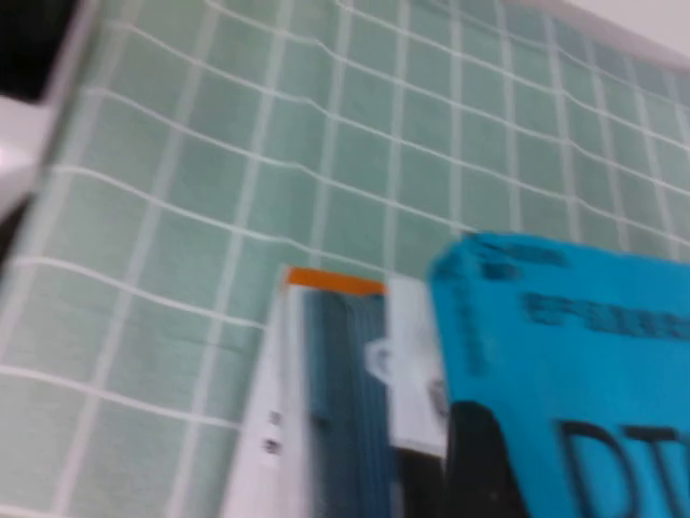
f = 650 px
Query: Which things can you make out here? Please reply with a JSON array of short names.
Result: ["green and white checked cloth", "blue box with dark lettering", "white item with an orange edge and a dark blue-grey panel", "black object at the bottom edge", "blurry black and white object at the upper left"]
Query: How much further from the camera does the point at column 171, row 214 appear to be than the point at column 105, row 353, in inches?
Result: 1.9
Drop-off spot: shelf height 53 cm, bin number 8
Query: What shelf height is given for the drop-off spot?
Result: 53 cm
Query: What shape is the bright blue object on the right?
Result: It looks like a rectangular box with slightly rounded corners.
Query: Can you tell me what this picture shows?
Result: It is a blurry close-up of a bright blue box with dark lettering next to a white item with an orange edge, with a pale green cloth with a white grid pattern behind them.
